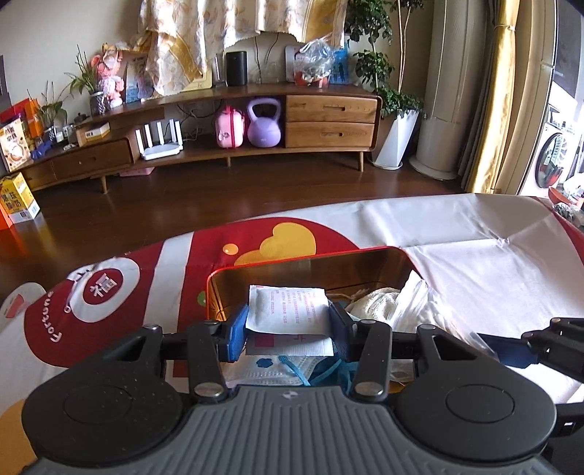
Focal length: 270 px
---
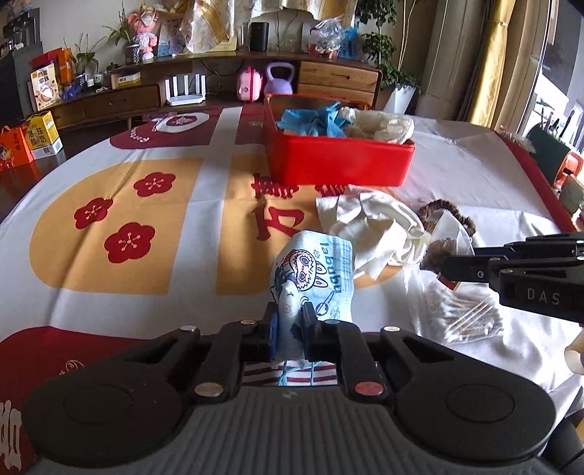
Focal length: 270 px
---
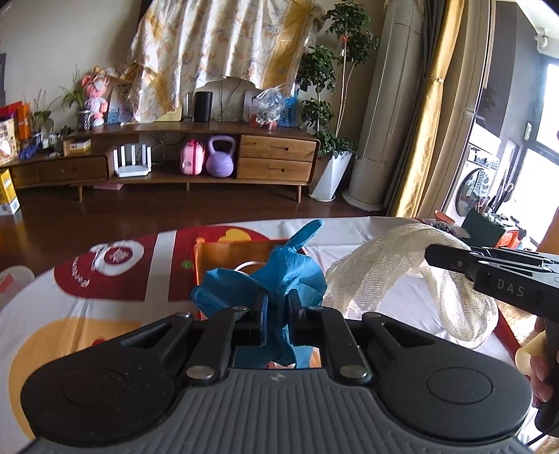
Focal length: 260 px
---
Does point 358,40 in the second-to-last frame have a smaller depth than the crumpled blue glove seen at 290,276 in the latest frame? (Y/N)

N

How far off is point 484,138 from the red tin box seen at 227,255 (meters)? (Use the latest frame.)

2.18

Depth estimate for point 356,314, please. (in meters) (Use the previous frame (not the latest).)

0.20

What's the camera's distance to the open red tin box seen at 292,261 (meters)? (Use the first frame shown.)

0.23

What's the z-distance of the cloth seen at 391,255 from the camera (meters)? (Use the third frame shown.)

0.20

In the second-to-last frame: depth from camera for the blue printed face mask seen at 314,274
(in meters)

0.16

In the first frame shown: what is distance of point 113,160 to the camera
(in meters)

1.22

